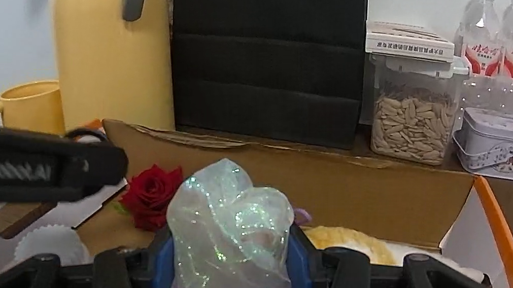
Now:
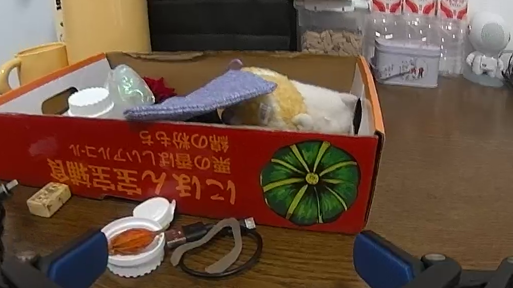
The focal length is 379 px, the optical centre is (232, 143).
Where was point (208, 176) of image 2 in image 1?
out of view
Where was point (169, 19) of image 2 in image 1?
[199, 59]
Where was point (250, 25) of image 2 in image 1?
[308, 80]
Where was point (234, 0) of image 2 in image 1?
[289, 44]
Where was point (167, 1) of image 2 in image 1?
[198, 36]
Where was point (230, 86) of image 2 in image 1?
out of view
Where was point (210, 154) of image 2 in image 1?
out of view
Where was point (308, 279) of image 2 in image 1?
out of view
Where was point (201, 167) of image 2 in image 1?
out of view
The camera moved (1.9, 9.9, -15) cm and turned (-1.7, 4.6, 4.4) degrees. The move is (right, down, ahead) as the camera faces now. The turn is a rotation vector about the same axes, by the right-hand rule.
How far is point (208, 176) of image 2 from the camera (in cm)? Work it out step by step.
Match in image 1: out of view, so can't triangulate
Estimated depth ≈ 23.7 cm
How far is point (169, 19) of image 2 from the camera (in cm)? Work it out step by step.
Match in image 1: (199, 59)
Lens distortion: too large to triangulate
Estimated depth ≈ 64.0 cm
